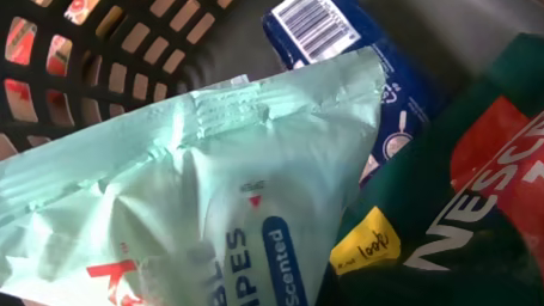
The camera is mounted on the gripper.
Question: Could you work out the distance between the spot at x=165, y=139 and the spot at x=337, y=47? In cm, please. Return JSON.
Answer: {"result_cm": 14.4}

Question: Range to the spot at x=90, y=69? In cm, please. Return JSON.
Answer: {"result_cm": 23.2}

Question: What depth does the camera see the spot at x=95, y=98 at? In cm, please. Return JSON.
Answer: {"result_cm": 23.9}

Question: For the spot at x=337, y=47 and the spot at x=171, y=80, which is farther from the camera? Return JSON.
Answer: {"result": "spot at x=171, y=80"}

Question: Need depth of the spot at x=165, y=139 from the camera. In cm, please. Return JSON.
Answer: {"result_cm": 10.0}

